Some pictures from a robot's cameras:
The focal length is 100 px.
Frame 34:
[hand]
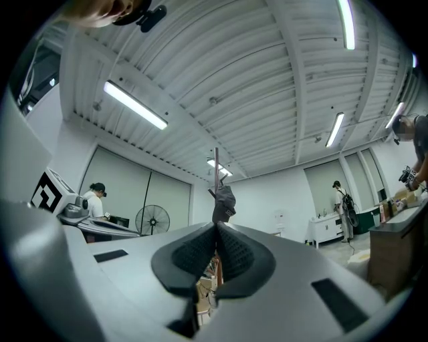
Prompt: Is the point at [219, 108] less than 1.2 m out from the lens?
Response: no

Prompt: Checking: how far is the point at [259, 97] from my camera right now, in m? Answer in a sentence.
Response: By my estimate, the point at [259, 97] is 1.79 m from the camera.

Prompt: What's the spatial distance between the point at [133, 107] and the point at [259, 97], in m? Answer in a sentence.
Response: The Euclidean distance from the point at [133, 107] to the point at [259, 97] measures 2.54 m.

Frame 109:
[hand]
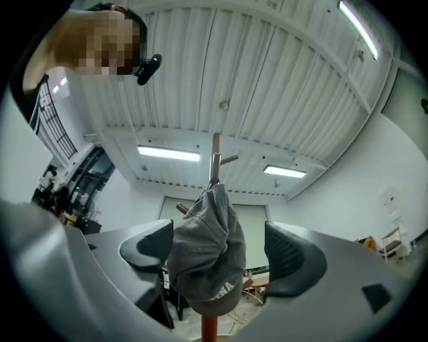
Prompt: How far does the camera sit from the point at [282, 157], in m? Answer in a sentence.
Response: The point at [282, 157] sits 2.40 m from the camera.

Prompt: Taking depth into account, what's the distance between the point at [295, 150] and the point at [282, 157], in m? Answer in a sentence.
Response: The segment joining the point at [295, 150] and the point at [282, 157] has a length of 0.56 m.

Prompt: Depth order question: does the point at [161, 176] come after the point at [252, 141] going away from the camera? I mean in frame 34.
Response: yes

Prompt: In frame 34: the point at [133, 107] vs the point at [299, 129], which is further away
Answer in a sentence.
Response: Between the point at [133, 107] and the point at [299, 129], the more distant from the lens is the point at [299, 129].

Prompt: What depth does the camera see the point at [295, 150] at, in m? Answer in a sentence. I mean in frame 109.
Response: The distance from the camera to the point at [295, 150] is 2.44 m.

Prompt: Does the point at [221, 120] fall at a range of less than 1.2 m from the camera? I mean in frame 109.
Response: no

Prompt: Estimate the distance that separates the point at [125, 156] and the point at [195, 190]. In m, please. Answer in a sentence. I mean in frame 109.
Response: The distance of the point at [125, 156] from the point at [195, 190] is about 2.96 m.

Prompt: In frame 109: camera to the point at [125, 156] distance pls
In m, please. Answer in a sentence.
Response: The range from the camera to the point at [125, 156] is 2.85 m.

